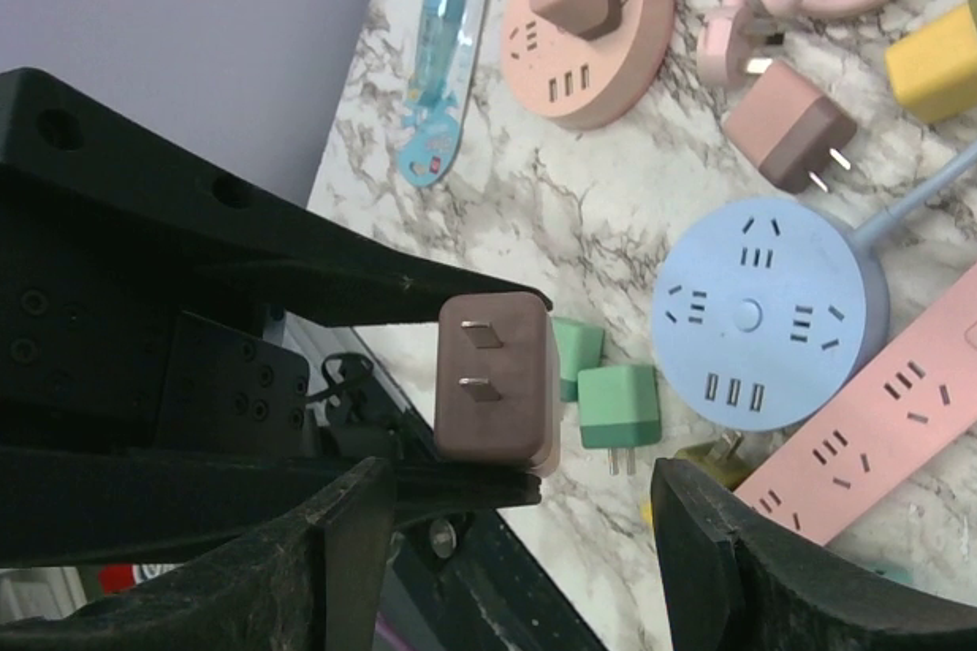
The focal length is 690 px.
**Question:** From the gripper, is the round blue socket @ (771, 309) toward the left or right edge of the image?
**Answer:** right

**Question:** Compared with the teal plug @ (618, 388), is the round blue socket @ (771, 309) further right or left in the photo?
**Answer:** right

